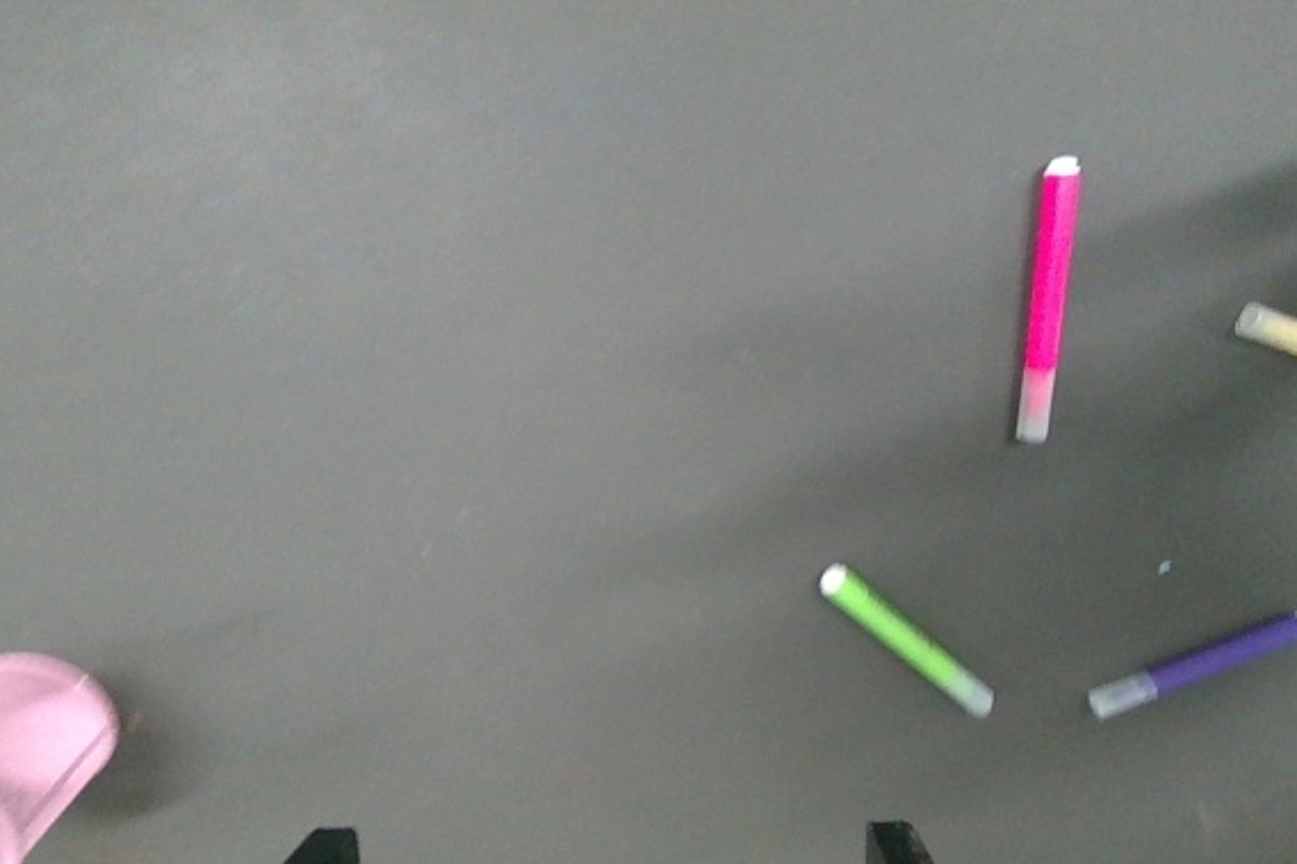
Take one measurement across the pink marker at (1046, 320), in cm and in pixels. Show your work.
Real span ≈ 13.2 cm
Endpoints: (1034, 440), (1064, 158)
Apparent span = √((1064 - 1034)² + (440 - 158)²) = 284 px
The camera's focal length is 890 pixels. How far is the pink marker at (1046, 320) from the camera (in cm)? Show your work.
Depth = focal length × real span / apparent span = 890 × 13.2 / 284 = 41.4 cm
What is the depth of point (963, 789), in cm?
54.0
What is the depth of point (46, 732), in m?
0.438
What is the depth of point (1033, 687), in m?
0.514
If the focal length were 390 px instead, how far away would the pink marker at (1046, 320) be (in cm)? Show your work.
Depth = focal length × real span / apparent span = 390 × 13.2 / 284 = 18.1 cm
